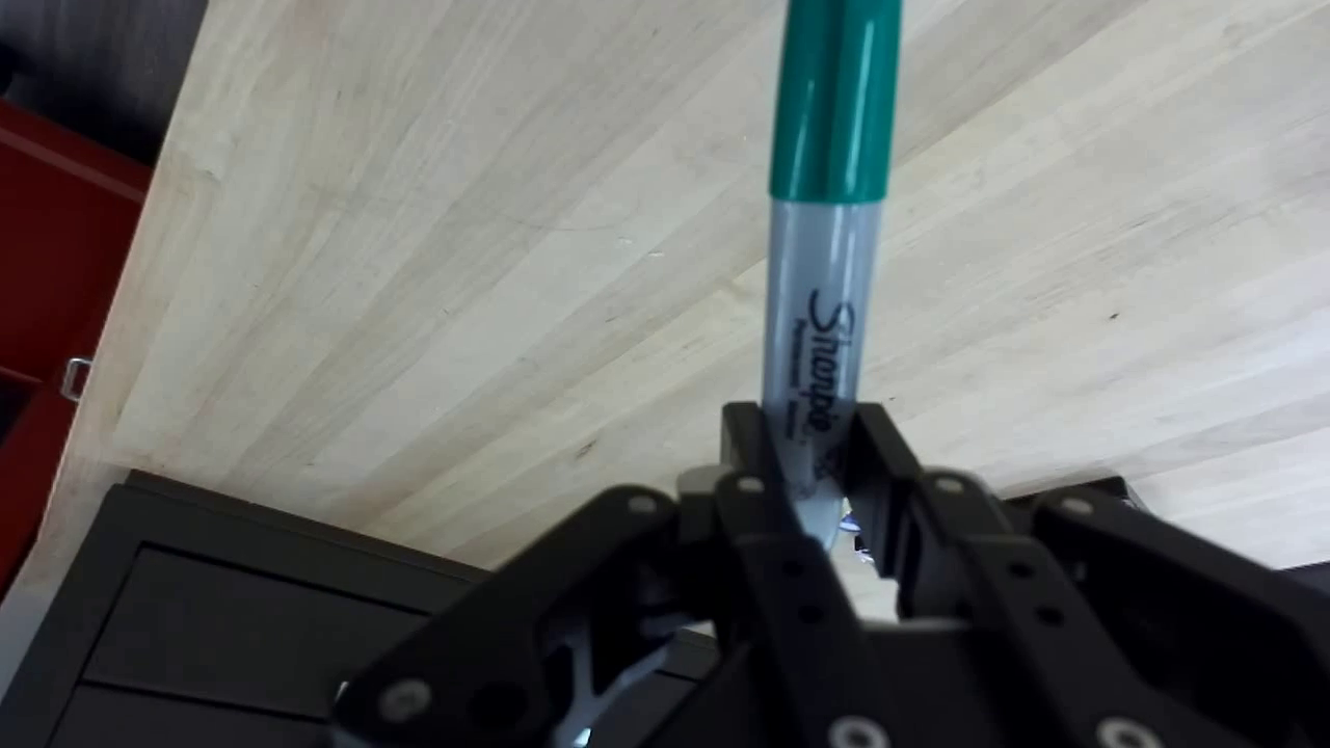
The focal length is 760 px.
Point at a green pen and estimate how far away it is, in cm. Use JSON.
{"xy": [843, 32], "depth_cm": 12.6}
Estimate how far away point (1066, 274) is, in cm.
35.5
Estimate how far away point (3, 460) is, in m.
1.118
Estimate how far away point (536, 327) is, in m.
0.416
